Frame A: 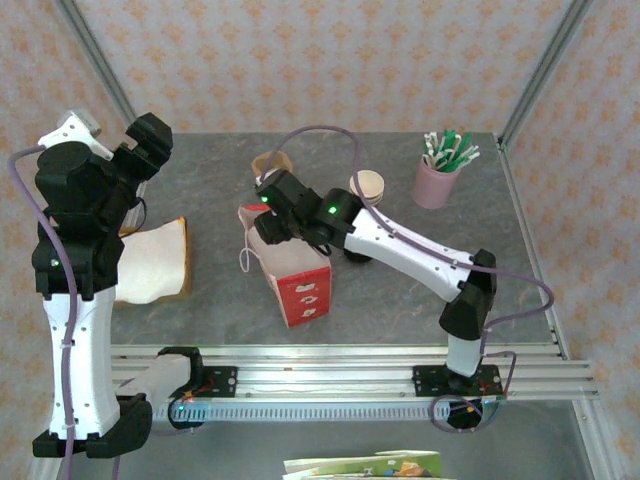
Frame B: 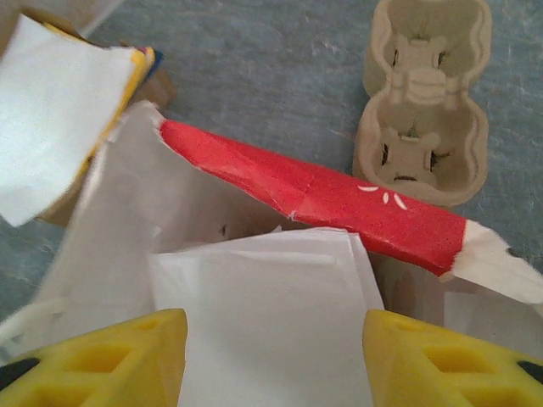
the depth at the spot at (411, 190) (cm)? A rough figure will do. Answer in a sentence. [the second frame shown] It's roughly 27 centimeters from the lens.
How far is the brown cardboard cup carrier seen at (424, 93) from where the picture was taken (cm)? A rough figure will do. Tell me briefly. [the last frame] Depth: 29 centimeters.
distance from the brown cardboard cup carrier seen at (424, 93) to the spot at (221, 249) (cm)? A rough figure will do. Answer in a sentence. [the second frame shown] My estimate is 25 centimeters.
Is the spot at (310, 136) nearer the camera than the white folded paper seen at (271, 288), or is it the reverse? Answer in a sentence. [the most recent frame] The white folded paper seen at (271, 288) is nearer the lens.
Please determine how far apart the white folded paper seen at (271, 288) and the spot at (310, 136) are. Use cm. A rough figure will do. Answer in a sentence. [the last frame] It's about 29 centimeters.
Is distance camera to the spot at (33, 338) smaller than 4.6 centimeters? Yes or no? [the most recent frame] no
